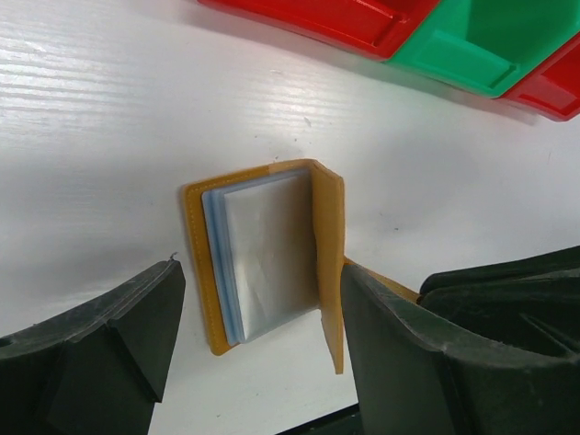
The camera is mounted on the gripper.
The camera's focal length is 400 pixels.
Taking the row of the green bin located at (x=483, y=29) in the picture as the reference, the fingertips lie below it.
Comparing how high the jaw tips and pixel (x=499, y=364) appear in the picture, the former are higher.
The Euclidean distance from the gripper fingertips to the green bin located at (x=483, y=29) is 27.8 cm.
